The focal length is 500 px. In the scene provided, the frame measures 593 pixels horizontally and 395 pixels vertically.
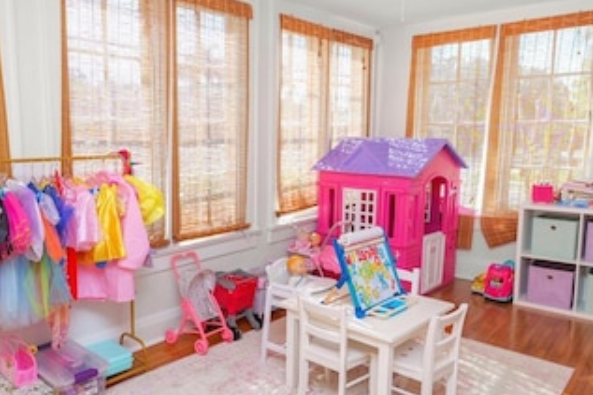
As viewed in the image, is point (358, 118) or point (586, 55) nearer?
point (586, 55)

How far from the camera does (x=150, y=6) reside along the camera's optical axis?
3135 mm

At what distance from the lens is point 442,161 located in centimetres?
452

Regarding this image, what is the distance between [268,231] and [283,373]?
1524mm

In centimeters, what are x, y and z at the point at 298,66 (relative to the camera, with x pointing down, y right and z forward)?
(-115, -2, 448)

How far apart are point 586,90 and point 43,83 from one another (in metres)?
4.16

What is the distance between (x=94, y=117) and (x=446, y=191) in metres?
3.17

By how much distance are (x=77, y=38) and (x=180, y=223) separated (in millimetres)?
1395

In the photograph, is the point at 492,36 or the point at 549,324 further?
the point at 492,36

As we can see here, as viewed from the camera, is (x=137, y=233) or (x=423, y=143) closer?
(x=137, y=233)

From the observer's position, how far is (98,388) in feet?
8.49

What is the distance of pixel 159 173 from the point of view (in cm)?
333

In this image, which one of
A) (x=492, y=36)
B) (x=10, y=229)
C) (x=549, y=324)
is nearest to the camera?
(x=10, y=229)

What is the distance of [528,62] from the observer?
4.70m

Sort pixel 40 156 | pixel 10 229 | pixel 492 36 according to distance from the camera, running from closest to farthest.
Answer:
pixel 10 229, pixel 40 156, pixel 492 36

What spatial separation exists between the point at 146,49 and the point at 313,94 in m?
1.88

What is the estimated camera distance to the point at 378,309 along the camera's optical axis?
2.62 metres

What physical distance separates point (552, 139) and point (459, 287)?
152cm

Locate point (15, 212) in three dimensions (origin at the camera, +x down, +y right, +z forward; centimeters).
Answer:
(7, -133, 222)

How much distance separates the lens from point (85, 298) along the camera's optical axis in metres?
2.78

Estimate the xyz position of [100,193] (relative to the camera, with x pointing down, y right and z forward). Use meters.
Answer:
(-0.02, -1.09, 2.64)

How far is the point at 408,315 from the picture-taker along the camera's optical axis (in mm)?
2631

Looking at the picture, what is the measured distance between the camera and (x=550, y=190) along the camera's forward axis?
174 inches
